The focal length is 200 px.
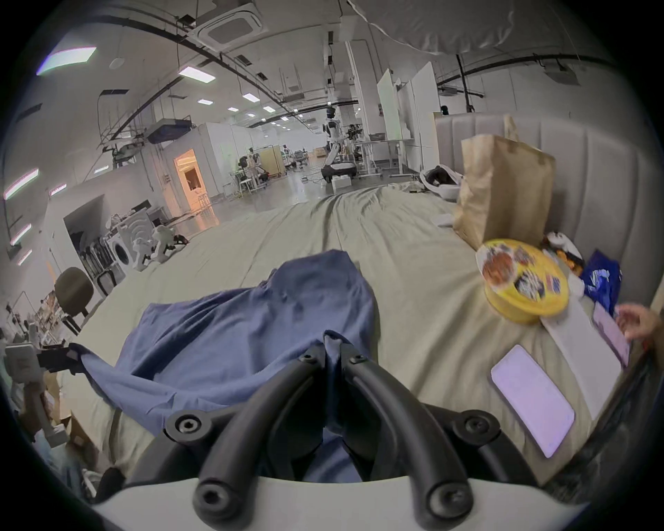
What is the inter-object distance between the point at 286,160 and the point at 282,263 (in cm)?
691.8

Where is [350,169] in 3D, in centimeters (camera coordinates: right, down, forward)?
(36.7, -189.9, 355.8)

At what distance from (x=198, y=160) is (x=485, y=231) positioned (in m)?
7.999

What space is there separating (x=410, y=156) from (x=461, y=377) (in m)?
4.178

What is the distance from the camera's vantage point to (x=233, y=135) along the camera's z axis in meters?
5.621

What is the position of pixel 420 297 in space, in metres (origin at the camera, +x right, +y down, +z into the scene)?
(0.148, 0.054, 0.307)

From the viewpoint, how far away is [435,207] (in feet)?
1.966

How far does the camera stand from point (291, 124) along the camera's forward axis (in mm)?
5751

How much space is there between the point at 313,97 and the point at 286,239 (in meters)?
7.495

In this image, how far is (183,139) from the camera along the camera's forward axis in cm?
479.2

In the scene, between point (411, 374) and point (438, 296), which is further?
point (438, 296)

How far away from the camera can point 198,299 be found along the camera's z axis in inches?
16.50

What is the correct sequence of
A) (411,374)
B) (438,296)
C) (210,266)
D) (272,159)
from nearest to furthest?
(411,374)
(438,296)
(210,266)
(272,159)

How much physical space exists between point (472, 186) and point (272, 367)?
1.584 ft

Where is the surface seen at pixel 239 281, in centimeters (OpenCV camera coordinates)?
(-23.1, 3.9, 45.4)

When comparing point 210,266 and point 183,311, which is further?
point 210,266

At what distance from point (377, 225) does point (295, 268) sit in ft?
0.972

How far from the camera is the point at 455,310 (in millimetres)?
264

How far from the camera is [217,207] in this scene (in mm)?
4945

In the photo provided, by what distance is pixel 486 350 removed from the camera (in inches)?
7.83

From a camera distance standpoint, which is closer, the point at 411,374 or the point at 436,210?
the point at 411,374

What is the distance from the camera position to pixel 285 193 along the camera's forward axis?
161.00 inches

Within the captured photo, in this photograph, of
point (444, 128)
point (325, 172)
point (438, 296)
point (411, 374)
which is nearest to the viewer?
point (411, 374)
